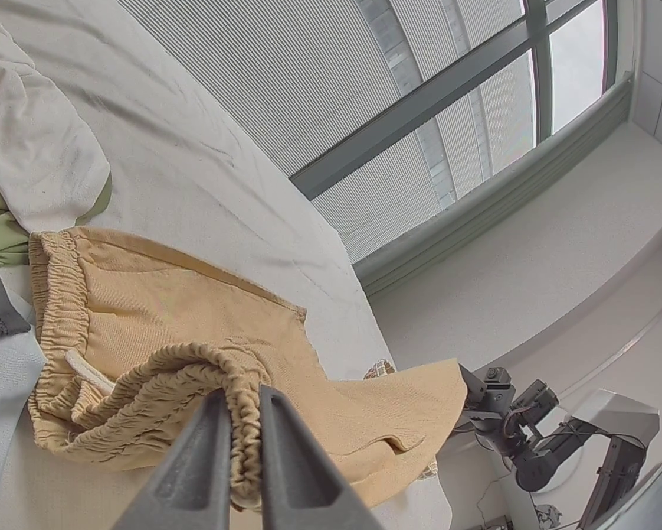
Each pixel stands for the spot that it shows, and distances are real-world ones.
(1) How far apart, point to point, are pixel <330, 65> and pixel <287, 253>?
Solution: 91.4 cm
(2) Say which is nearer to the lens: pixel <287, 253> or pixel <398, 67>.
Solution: Pixel <287, 253>
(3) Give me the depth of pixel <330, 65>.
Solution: 113.8 cm
